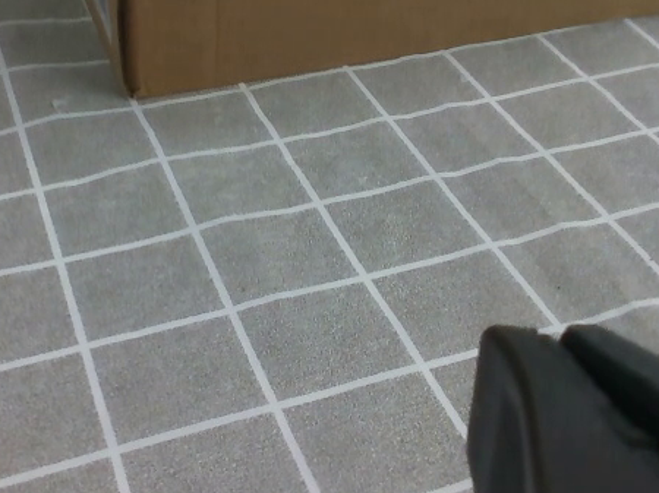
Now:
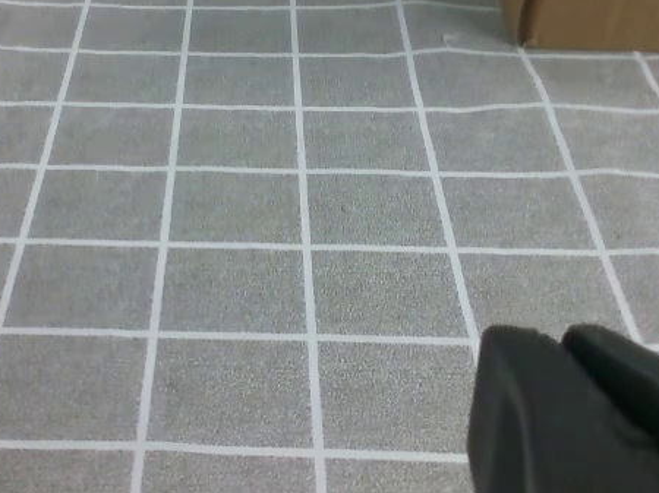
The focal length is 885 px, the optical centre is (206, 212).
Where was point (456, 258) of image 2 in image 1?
[88, 355]
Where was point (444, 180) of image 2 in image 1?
[69, 266]
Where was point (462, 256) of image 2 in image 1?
[94, 351]
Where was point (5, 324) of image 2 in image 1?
out of view
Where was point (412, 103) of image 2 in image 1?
[28, 183]
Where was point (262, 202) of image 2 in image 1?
out of view
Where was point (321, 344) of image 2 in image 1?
out of view
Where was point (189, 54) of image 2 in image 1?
out of view
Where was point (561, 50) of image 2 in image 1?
[171, 95]
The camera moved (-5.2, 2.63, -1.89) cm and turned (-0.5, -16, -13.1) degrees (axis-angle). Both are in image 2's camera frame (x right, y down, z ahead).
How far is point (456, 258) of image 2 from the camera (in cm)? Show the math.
Match in image 1: (88, 355)
Lens distortion: small
Corrected for the turn = (88, 355) rotated by (0.5, 16, 13.1) degrees = (306, 345)
Disparity in x = 306 - 456 = -150 px
Pixels from centre = 306 - 206 = 100 px
Depth = (focal length * move right - pixels from centre * move ahead) / disparity = (885 * (-5.2) - 100 * (-1.89)) / (-150) = (-4602 - (-189)) / (-150) = -4413 / (-150) = 29.4 cm
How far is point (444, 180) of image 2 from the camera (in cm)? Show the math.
Match in image 1: (69, 266)
Lens distortion: small
Corrected for the turn = (69, 266) rotated by (0.5, 16, 13.1) degrees = (308, 254)
Disparity in x = 308 - 444 = -136 px
Pixels from centre = 308 - 206 = 102 px
Depth = (focal length * move right - pixels from centre * move ahead) / disparity = (885 * (-5.2) - 102 * (-1.89)) / (-136) = (-4602 - (-192.78)) / (-136) = -4409.22 / (-136) = 32.4 cm
